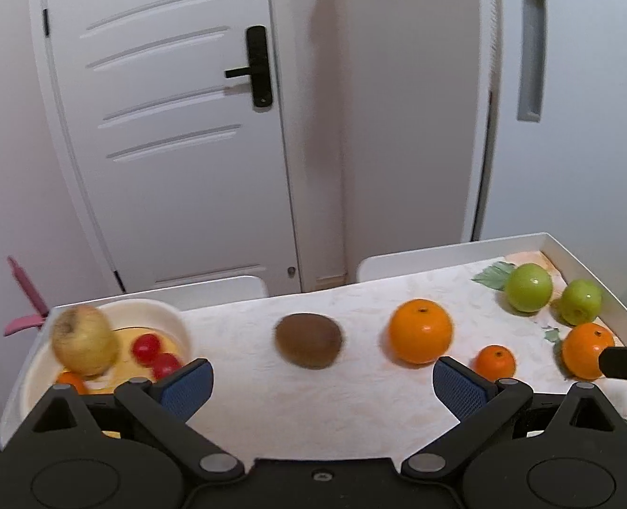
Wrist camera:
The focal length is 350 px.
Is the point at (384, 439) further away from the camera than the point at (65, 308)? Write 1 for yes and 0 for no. 0
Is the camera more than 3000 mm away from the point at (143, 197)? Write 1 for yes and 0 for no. 0
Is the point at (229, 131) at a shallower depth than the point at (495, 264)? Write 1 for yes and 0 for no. 0
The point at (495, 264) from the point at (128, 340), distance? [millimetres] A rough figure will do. 447 mm
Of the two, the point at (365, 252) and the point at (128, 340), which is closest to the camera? The point at (128, 340)
